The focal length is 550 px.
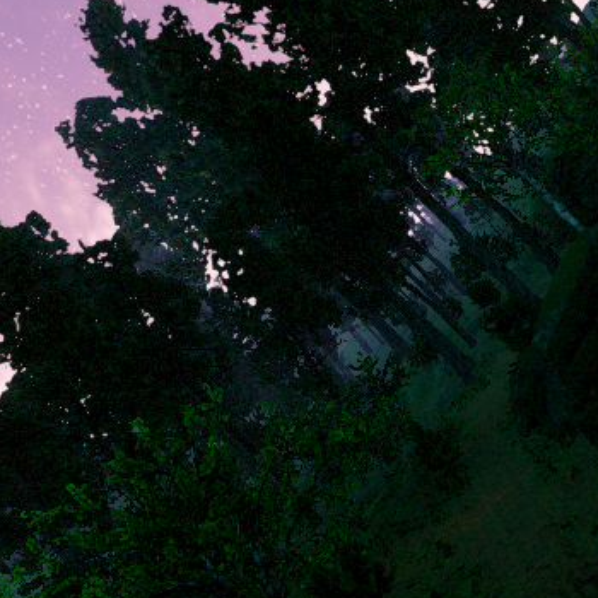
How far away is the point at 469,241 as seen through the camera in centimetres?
3657

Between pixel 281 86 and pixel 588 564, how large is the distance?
36725 mm

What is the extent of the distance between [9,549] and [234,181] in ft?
155

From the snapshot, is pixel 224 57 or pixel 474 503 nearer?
pixel 474 503

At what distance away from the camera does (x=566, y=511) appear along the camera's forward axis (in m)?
16.9

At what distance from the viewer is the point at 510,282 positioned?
35991 mm

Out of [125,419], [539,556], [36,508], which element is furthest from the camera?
[125,419]

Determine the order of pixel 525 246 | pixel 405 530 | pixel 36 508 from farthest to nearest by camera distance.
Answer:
1. pixel 525 246
2. pixel 36 508
3. pixel 405 530

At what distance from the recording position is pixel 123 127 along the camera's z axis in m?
82.9

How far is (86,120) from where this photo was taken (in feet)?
273

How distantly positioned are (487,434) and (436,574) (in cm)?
951

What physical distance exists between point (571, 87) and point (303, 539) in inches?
1453

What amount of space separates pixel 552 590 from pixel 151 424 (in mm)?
16452

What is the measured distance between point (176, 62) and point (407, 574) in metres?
38.6

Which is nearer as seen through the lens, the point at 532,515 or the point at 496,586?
the point at 496,586

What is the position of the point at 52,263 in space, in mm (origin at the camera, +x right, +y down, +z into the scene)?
(-25362, -4029, 63907)

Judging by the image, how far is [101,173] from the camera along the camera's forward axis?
268 ft

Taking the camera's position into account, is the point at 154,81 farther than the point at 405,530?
Yes

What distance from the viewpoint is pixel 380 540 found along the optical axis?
2715 cm

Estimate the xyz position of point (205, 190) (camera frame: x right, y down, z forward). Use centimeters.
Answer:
(-1242, -1570, 8070)

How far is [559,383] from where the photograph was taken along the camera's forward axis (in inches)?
827

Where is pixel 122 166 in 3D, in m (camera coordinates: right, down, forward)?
(-23.72, -18.81, 81.15)

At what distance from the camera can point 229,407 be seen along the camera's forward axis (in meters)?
69.1
